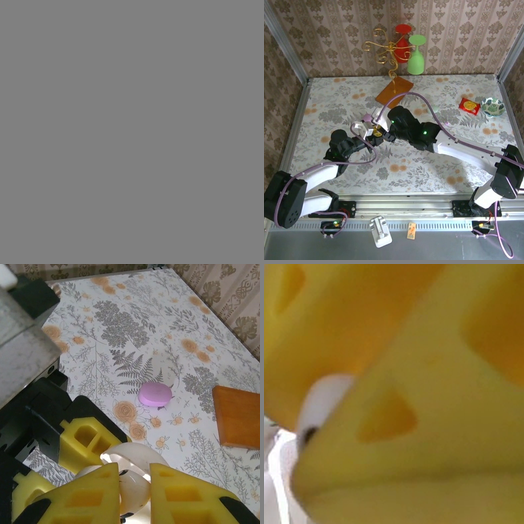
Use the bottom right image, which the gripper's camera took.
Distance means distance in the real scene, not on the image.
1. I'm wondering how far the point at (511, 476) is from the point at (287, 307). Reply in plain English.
The point at (511, 476) lies at a distance from the point at (287, 307) of about 0.033m.
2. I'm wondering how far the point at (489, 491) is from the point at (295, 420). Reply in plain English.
The point at (489, 491) lies at a distance from the point at (295, 420) of about 0.030m.
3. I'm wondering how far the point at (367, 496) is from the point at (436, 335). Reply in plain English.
The point at (367, 496) lies at a distance from the point at (436, 335) of about 0.015m.
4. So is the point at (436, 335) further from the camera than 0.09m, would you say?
Nope.
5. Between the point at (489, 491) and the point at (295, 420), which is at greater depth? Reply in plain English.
Of the point at (489, 491) and the point at (295, 420), the one with the larger depth is the point at (295, 420).
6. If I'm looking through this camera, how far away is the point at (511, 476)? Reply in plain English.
The distance from the camera to the point at (511, 476) is 0.036m.
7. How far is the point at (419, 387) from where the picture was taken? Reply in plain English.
The point at (419, 387) is at a depth of 0.042m.
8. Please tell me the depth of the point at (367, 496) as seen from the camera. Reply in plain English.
In camera coordinates, the point at (367, 496) has a depth of 0.045m.
